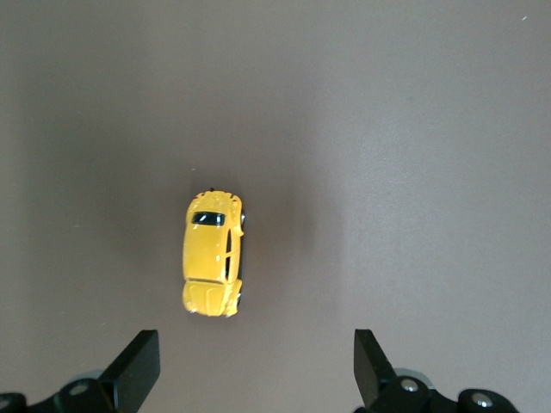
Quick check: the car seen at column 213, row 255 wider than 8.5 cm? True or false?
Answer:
false
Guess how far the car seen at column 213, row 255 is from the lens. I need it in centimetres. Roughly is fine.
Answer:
around 25 cm
